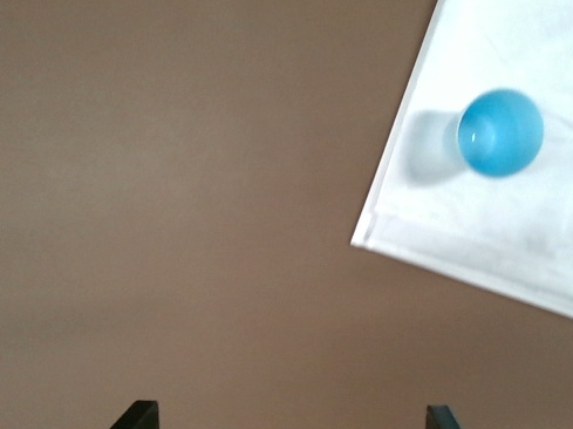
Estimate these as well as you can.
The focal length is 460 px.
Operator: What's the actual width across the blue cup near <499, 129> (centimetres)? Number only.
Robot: 7.7
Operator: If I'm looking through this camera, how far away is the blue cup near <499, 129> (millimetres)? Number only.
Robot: 433
